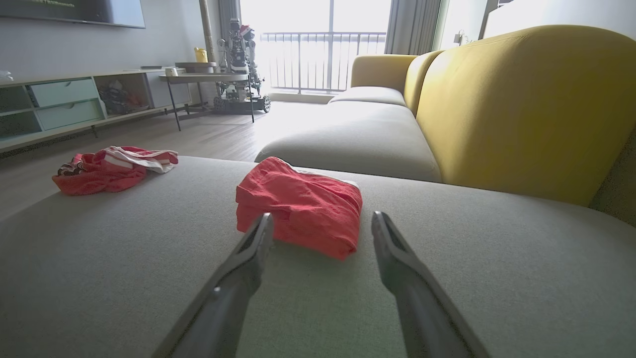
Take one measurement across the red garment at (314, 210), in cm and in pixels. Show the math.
Actual size ≈ 15.0 cm
Edges: (236, 188), (359, 223)
Apparent size = sqrt((359 - 236)^2 + (223 - 188)^2) = 128 px
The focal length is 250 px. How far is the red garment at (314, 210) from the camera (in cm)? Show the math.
Distance = focal length * actual size / apparent size = 250 * 15.0 / 128 = 29.3 cm
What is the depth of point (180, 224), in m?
0.332
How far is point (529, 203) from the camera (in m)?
0.406
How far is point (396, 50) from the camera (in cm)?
311.8
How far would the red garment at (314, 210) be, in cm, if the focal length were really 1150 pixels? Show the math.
Distance = focal length * actual size / apparent size = 1150 * 15.0 / 128 = 134.8 cm
